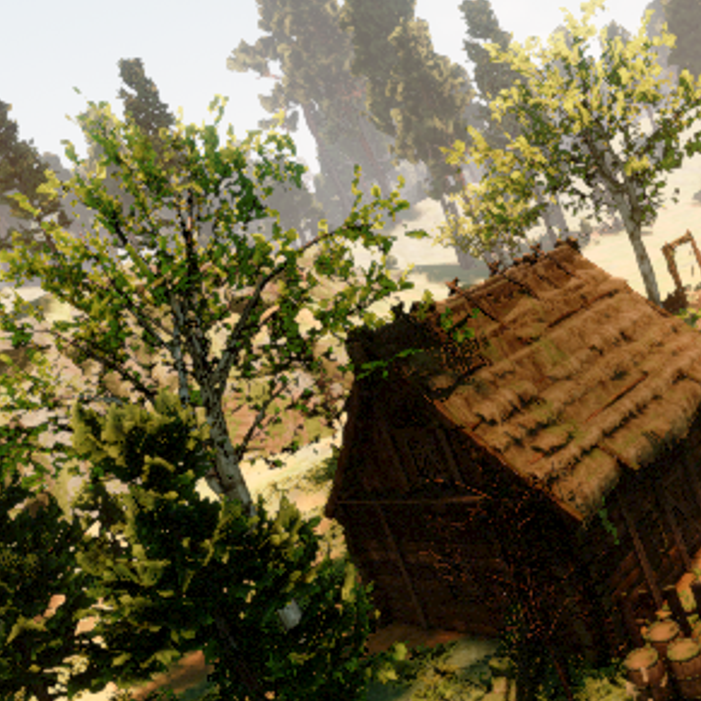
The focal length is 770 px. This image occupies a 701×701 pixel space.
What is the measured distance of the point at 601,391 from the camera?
17.9 metres

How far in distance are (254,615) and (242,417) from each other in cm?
3080

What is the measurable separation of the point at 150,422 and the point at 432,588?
10421 mm

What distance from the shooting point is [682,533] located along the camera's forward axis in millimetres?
17788

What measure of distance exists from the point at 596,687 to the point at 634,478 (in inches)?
174

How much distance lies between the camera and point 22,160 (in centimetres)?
5955

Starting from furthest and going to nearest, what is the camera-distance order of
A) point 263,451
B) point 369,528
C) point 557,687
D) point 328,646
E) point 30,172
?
point 30,172, point 263,451, point 369,528, point 557,687, point 328,646

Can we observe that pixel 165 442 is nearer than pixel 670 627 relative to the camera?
Yes

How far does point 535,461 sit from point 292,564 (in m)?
5.63

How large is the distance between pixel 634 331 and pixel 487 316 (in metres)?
4.14

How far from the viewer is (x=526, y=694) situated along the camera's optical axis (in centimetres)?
1532

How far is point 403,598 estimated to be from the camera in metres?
21.3

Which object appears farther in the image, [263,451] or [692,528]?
[263,451]

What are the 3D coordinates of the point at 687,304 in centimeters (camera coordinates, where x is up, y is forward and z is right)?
(254, 4096, 1923)

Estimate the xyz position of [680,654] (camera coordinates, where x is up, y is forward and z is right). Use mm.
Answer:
(-5387, 13258, 5894)

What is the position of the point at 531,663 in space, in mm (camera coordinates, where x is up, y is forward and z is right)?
(-6472, 16169, 3863)

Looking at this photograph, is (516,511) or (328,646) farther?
(516,511)

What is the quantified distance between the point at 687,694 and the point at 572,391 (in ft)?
22.2

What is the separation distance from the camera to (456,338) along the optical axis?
1815cm

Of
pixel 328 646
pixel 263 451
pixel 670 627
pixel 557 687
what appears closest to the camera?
pixel 328 646

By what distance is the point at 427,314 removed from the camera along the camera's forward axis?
748 inches

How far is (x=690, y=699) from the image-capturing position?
43.0 ft

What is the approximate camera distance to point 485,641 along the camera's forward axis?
740 inches
